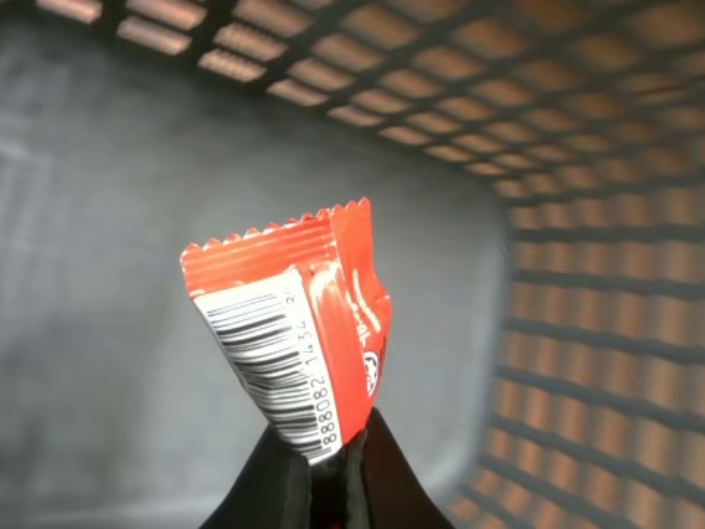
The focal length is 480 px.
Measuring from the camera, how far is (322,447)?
0.240 feet

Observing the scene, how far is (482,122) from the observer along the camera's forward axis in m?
0.262

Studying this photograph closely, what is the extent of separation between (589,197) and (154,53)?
0.889ft

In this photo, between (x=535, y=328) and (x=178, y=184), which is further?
(x=535, y=328)

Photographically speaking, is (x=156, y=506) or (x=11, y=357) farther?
(x=156, y=506)

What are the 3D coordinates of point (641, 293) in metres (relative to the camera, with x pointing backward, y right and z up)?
(-0.293, 0.172, -0.017)

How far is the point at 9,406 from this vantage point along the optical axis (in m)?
0.199

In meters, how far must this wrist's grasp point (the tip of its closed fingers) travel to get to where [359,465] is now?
0.025

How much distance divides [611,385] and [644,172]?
0.127 m

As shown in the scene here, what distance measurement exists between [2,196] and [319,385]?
0.201m

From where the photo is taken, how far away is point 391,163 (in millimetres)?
305

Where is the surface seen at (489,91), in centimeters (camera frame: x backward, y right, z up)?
(-23.1, 6.5, 8.2)

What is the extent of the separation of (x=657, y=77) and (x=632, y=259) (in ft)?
0.422

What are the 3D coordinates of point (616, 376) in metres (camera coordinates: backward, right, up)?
(-0.295, 0.159, -0.068)

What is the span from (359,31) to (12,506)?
25.6 cm

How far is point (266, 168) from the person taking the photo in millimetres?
264

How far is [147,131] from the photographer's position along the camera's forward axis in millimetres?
231

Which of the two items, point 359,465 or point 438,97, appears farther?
point 438,97

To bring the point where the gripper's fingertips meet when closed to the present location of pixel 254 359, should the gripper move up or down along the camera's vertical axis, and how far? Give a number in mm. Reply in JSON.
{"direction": "up", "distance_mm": 20}

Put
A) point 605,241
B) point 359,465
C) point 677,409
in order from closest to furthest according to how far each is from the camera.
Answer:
point 359,465 < point 677,409 < point 605,241

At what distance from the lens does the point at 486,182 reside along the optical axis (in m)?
0.346

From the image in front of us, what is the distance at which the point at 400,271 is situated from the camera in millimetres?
316

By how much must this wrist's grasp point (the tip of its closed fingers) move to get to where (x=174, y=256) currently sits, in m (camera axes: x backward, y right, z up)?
(-0.145, -0.085, 0.038)

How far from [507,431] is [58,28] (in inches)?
14.03

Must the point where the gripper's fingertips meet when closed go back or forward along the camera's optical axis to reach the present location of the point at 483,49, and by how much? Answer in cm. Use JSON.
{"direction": "forward", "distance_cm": 10.5}

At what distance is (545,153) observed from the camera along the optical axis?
11.35 inches

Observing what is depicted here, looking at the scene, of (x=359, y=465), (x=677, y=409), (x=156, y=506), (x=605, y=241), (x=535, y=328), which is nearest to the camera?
(x=359, y=465)
